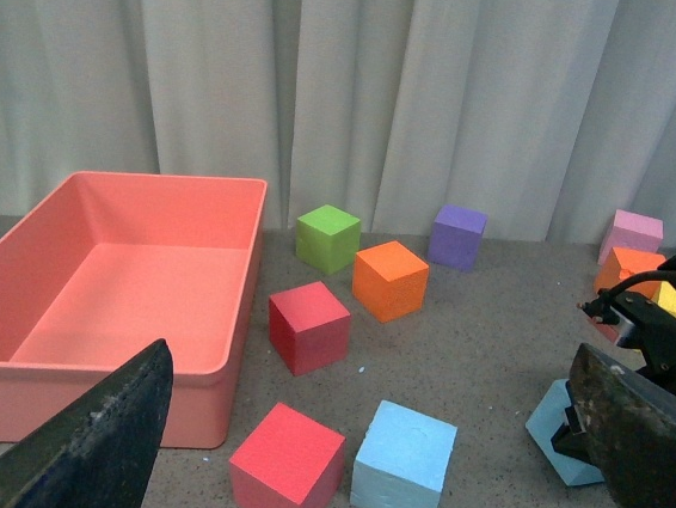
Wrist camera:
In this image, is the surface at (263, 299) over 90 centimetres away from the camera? no
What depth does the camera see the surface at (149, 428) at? about 9 centimetres
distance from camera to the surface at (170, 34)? about 57 centimetres
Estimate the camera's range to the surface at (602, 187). about 69 centimetres
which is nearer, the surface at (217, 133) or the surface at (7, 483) the surface at (7, 483)
